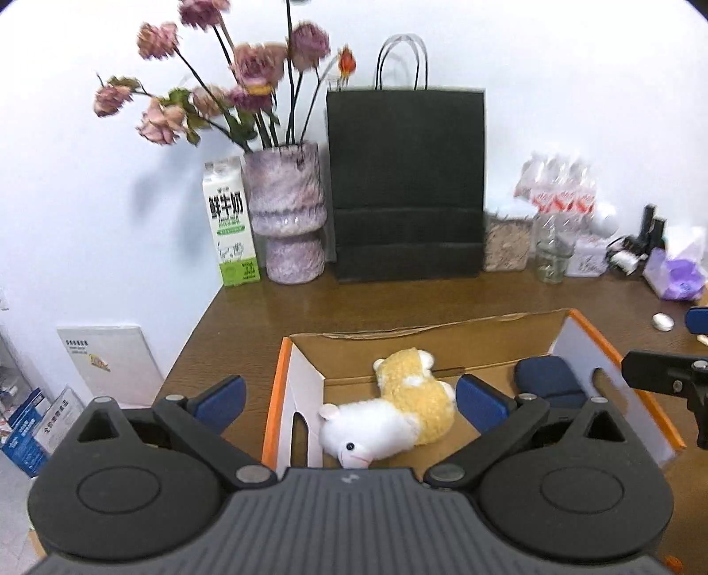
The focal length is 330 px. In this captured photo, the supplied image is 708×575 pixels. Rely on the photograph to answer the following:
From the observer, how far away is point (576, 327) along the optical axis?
0.32m

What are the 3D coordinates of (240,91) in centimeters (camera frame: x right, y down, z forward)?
(-14.1, -26.0, 34.4)

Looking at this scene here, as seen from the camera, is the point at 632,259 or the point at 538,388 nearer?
the point at 538,388

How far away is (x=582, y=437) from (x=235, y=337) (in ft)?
1.50

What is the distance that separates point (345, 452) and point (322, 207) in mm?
416

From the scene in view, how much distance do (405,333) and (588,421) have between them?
10.35 inches

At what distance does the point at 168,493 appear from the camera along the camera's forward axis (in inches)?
1.85

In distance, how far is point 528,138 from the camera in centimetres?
54.7

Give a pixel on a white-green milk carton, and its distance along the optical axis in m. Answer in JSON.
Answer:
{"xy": [230, 225], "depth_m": 0.549}

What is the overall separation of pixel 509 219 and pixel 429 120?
0.22 metres

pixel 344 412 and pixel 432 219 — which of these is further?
pixel 432 219

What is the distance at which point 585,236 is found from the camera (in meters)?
0.56

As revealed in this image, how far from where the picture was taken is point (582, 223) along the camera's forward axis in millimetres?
572

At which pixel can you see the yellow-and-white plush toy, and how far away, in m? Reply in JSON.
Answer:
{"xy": [398, 411], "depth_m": 0.258}

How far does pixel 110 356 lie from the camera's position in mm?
834

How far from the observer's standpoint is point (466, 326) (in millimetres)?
333

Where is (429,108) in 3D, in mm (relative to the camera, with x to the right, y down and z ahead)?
(120, -290, 441)

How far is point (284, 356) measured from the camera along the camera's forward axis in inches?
11.77

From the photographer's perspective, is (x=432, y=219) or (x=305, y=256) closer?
(x=432, y=219)
